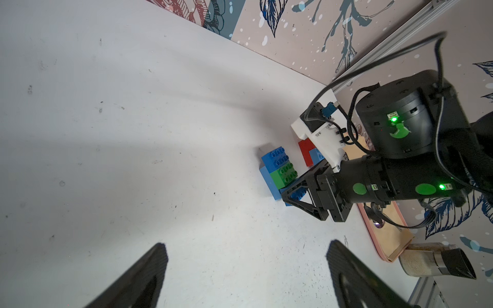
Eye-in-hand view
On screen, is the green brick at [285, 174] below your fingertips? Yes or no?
no

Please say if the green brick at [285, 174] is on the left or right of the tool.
right

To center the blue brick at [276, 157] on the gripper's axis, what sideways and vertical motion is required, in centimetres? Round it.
6 cm to the right / 7 cm down

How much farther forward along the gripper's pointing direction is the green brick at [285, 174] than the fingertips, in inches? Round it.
approx. 8 in

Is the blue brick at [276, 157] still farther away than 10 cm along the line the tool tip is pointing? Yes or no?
yes

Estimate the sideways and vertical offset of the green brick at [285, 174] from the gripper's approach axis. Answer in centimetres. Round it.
7 cm to the right / 9 cm down

